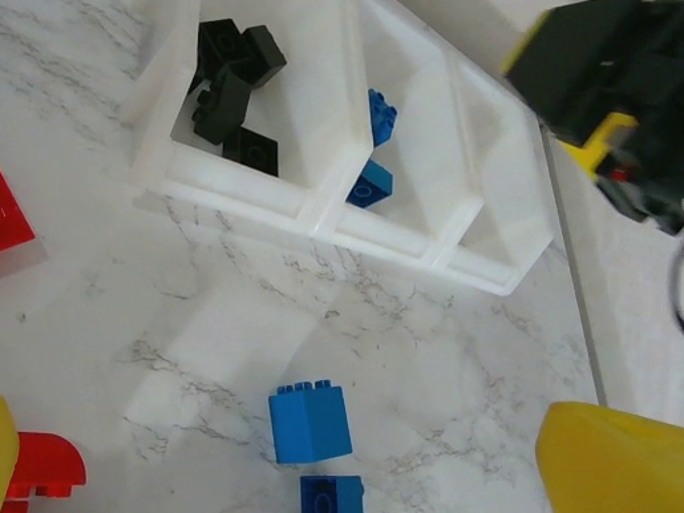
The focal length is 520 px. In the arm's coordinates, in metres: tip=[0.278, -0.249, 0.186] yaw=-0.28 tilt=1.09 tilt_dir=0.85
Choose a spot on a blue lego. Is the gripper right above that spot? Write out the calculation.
Blue lego: at (306, 412)
Spot straight below the gripper: (39, 455)
Gap right in the picture ≈ 0.136 m
Gap up in the picture ≈ 0.030 m
Picture right, in the arm's axes = (cos(yaw), sin(yaw)) = (cos(-0.28), sin(-0.28)) = (0.961, -0.276)
Picture up, in the arm's axes = (-sin(yaw), cos(yaw)) = (0.276, 0.961)
Move = gap right · picture right + gap up · picture up = 0.136 · (0.961, -0.276) + 0.030 · (0.276, 0.961) = (0.139, -0.009) m
Target = tip + move = (0.278, -0.249) + (0.139, -0.009) = (0.417, -0.258) m
Distance to move = √(0.139² + (-0.009)²) = 0.139 m
Lined up (within 0.02 m)? 0.139 ≥ 0.02, so no
